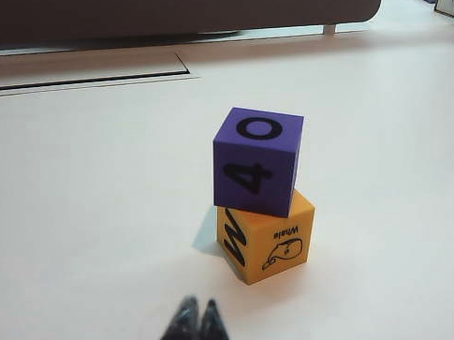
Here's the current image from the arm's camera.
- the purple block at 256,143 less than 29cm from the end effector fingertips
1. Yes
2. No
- 1.
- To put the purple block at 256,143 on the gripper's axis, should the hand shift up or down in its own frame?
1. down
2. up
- 1.
